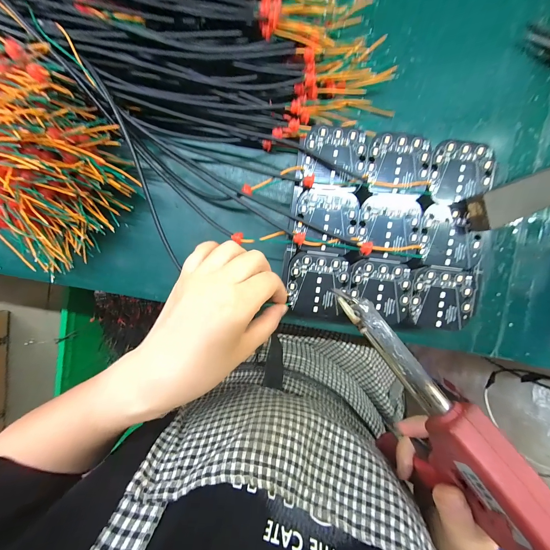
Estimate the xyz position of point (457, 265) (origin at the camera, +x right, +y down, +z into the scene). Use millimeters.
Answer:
(159, -8, 221)

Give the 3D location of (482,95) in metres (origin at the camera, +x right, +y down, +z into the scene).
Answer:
(0.200, -0.173, 0.245)

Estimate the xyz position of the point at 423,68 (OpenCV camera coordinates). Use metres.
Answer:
(0.144, -0.200, 0.245)

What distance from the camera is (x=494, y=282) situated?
0.853 ft

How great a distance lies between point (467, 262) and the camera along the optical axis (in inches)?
8.70

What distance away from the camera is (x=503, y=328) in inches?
10.31

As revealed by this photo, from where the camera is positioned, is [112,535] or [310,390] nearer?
[112,535]

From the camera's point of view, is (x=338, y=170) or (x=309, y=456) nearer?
(x=309, y=456)

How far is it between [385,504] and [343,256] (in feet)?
0.58

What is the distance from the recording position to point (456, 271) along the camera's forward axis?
8.65 inches

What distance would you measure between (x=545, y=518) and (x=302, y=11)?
38.3cm

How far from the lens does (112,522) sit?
5.33 inches

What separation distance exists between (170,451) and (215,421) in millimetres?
35

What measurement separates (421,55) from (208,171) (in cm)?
23.4

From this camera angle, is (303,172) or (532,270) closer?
(303,172)

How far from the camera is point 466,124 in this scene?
0.25m

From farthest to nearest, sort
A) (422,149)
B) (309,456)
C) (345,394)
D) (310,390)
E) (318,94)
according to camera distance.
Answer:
(345,394), (310,390), (318,94), (422,149), (309,456)

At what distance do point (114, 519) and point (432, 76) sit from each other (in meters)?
0.42

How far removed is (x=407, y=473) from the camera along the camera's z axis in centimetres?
20.3

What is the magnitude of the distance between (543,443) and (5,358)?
60.98 inches

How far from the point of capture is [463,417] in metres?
0.15

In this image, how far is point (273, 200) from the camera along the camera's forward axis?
260 mm

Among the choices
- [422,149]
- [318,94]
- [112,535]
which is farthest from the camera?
[318,94]
